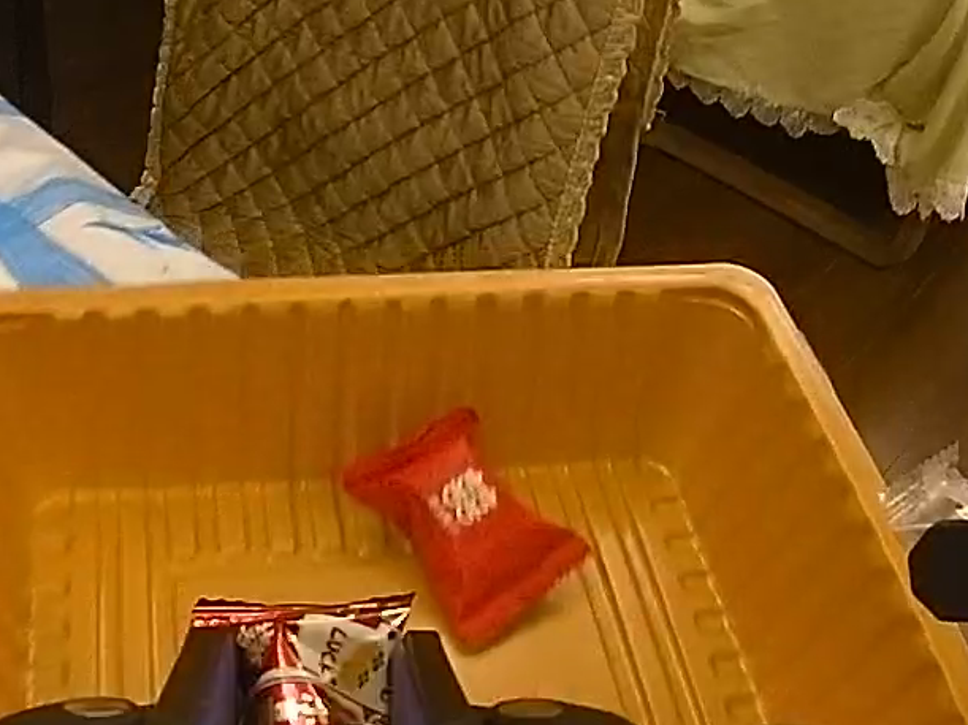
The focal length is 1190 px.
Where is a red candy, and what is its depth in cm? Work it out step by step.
Location: (487, 550)
Edge pixels: (409, 439), (530, 604)
Apparent span = √((530 - 409)² + (604 - 439)²) = 205 px
Real span ≈ 6.2 cm
Depth = focal length × real span / apparent span = 1190 × 6.2 / 205 = 36.0 cm
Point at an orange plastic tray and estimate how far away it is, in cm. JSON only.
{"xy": [99, 456], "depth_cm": 37.1}
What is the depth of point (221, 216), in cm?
102.8
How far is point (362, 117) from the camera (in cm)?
88.5
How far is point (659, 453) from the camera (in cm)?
39.5
